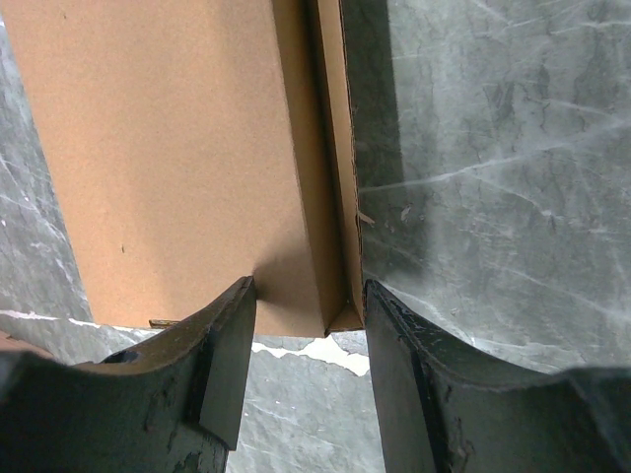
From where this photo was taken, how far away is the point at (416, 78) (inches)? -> 5.5 in.
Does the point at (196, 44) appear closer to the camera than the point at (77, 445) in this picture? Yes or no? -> No.
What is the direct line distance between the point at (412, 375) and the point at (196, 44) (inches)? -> 4.9 in.
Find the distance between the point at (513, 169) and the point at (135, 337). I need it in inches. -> 8.9 in.
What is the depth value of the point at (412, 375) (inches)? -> 2.9 in.
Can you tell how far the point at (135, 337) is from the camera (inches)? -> 9.4 in.
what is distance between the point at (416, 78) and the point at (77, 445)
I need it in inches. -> 5.6 in.
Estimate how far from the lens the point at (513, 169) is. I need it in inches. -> 5.3 in.
